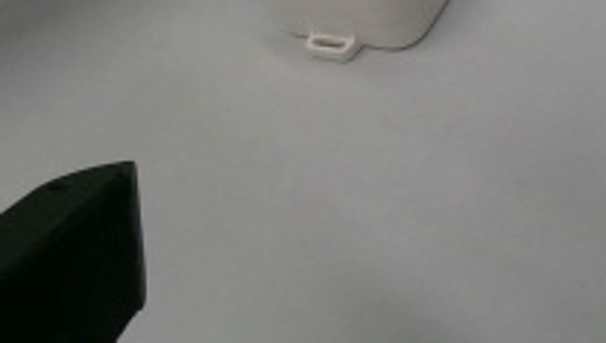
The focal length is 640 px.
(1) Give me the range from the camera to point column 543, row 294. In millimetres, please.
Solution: 162
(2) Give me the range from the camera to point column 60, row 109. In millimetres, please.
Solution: 303
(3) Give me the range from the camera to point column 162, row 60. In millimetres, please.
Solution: 298
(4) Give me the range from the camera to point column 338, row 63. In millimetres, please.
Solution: 249
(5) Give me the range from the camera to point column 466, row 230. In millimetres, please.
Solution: 182
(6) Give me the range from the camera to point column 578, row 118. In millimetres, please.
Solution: 189
